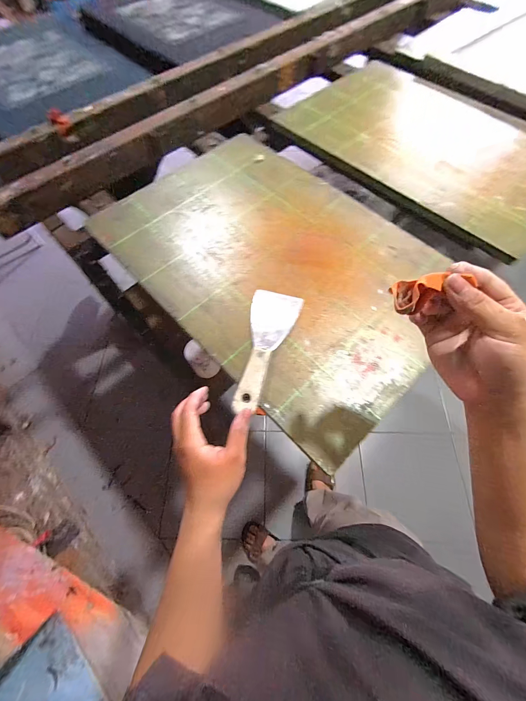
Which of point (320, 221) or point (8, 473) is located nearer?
point (320, 221)

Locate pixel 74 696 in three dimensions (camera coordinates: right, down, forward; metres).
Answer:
(-0.443, 0.817, 0.687)

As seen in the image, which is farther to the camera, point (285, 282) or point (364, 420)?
point (285, 282)

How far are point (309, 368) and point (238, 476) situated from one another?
0.18m

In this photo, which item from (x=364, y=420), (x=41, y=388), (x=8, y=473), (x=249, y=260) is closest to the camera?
(x=364, y=420)

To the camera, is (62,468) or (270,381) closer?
(270,381)

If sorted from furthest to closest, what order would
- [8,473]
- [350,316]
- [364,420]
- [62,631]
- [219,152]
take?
[8,473]
[62,631]
[219,152]
[350,316]
[364,420]

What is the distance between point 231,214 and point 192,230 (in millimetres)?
77

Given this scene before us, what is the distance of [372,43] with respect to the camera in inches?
31.86

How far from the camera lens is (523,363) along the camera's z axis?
0.20 m

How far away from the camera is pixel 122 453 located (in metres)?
1.22

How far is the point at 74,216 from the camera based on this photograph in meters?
0.65

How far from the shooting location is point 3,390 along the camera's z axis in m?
1.21

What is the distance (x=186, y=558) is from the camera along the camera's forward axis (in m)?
0.27

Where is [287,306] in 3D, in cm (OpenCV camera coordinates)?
(3.7, -6.8, 44.7)

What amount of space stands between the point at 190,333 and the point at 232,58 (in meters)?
0.73

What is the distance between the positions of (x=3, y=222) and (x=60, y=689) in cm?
104.6

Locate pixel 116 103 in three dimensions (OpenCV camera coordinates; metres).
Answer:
(-0.319, -0.536, 0.631)

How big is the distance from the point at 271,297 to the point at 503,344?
1.007ft

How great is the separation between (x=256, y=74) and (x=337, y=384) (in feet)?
2.45

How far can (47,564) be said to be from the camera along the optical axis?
2.657 feet

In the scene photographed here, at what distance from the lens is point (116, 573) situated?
3.429 feet

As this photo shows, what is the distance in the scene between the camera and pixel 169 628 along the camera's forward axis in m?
0.26
